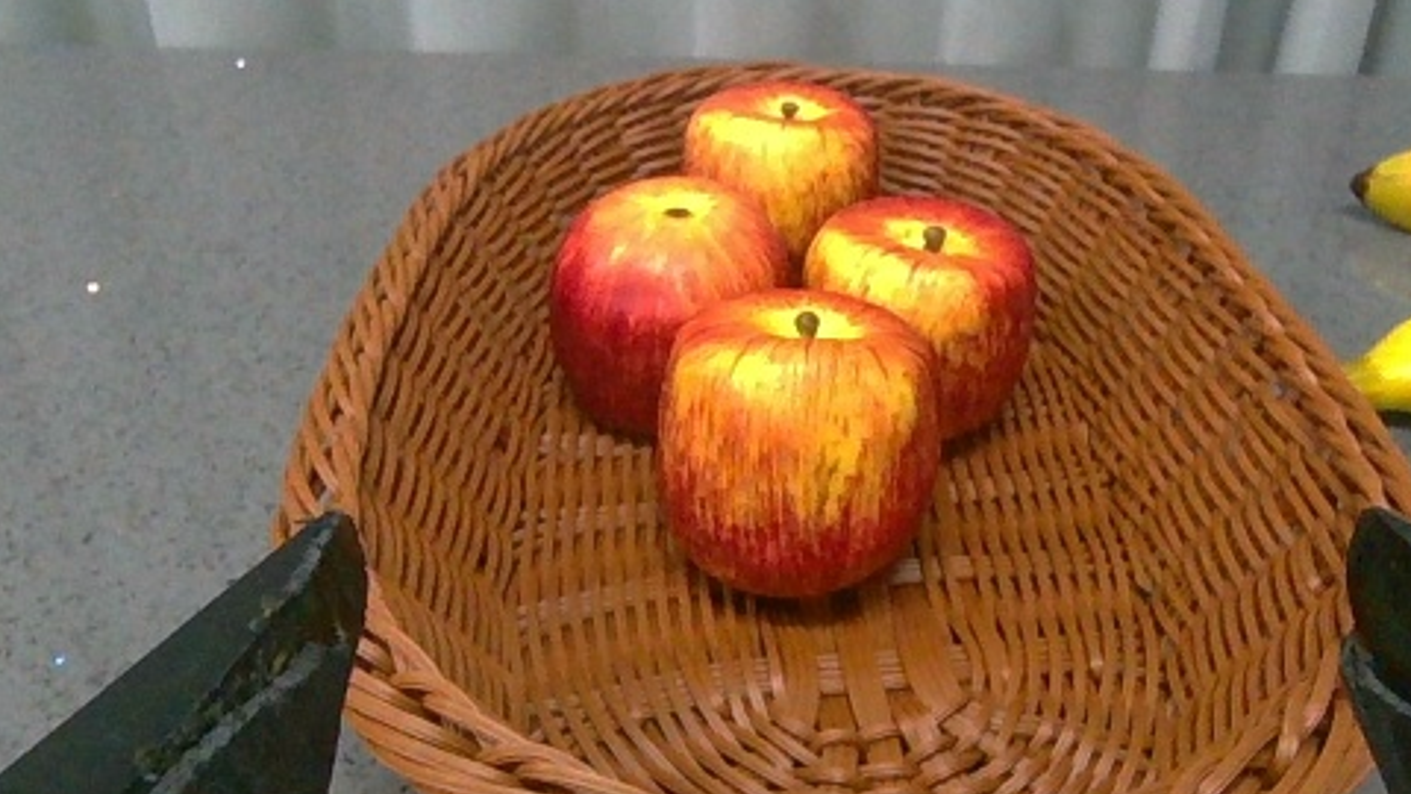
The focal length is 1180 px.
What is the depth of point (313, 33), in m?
0.70
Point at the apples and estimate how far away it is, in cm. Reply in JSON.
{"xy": [798, 442], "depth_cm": 25.2}
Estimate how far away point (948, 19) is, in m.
0.66
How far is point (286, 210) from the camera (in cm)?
49.0
